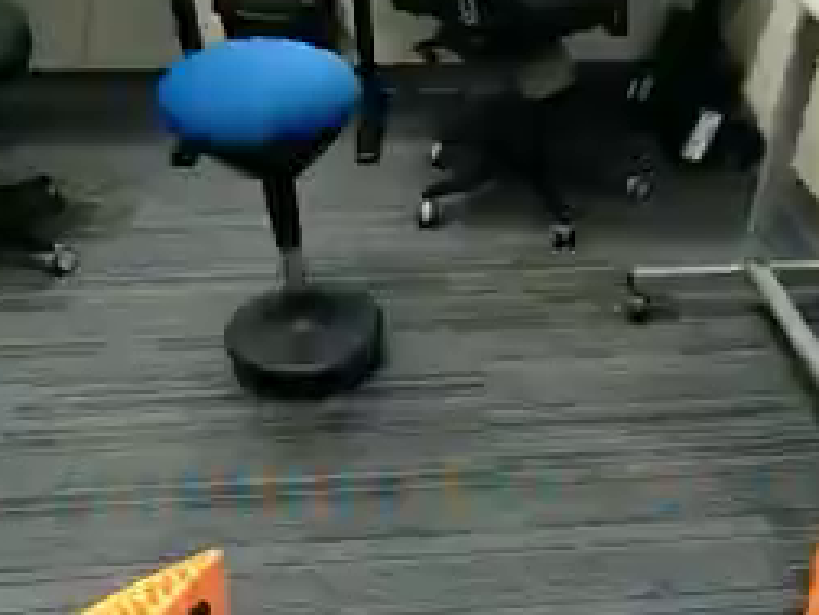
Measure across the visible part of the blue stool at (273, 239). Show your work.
Physical size ≈ 60.8 cm
Edges: (254, 39), (288, 392)
Apparent size = sqrt((288 - 254)^2 + (392 - 39)^2) = 355 px
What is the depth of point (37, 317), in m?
1.71
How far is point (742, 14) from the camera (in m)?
2.40
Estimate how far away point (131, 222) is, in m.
2.03
